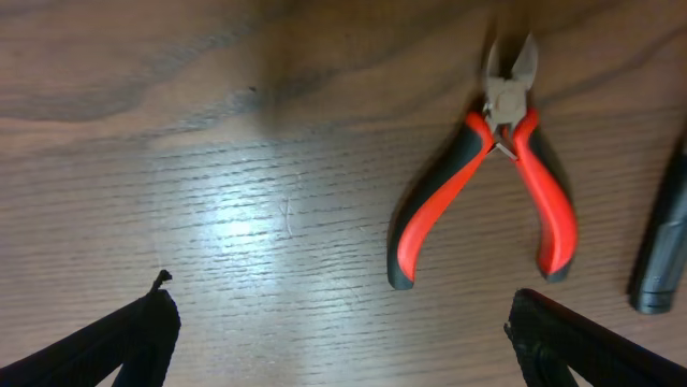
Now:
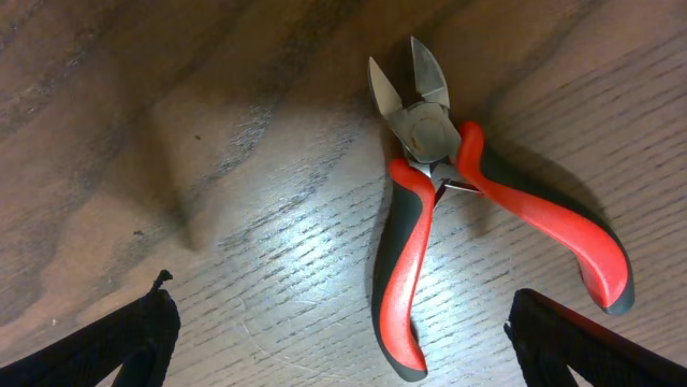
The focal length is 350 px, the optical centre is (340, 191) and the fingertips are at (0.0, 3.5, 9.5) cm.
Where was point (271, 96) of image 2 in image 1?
[417, 30]
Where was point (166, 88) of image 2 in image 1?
out of view
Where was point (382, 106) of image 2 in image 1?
[488, 71]
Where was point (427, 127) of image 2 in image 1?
[509, 98]
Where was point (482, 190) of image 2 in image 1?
[521, 160]
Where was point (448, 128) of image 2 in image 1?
[521, 105]
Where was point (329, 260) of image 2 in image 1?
[382, 173]
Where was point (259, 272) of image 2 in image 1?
[324, 162]
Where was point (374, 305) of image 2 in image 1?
[396, 226]
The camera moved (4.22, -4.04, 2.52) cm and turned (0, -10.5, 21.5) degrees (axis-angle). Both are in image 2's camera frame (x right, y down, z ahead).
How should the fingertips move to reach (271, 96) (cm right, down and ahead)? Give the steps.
In image 1: (417, 30)
Lens distortion: small
Without the rotation = (417, 30) rotated by (0, 10.5, -21.5) degrees = (417, -7)
Disparity in x = 417 - 271 = 146 px
Pixels from centre = 417 - 340 = 77 px
Depth = (focal length * move right - pixels from centre * move ahead) / disparity = (350 * 4.22 - 77 * 2.52) / 146 = (1477 - 194.04) / 146 = 1282.96 / 146 = 8.8 cm
Right of the camera = (x - centre x) * depth / focal length = (271 - 340) * 8.8 / 350 = -1.7 cm
Down from the camera = (y - centre y) * depth / focal length = (96 - 191) * 8.8 / 350 = -2.4 cm
Offset = (right, down, depth) - fingertips = (-1.7, -2.4, 8.8) - (0.0, 3.5, 9.5) = (-1.7, -5.9, -0.7) cm
Between the fingers? no
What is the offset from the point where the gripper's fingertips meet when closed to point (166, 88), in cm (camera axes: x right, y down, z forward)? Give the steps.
In image 1: out of view, so can't triangulate
Depth: about 8.9 cm
Right of the camera = (x - centre x) * depth / focal length = (166 - 340) * 8.9 / 350 = -4.4 cm
Down from the camera = (y - centre y) * depth / focal length = (88 - 191) * 8.9 / 350 = -2.6 cm
Offset = (right, down, depth) - fingertips = (-4.4, -2.6, 8.9) - (0.0, 3.5, 9.5) = (-4.4, -6.1, -0.6) cm
Between the fingers? no
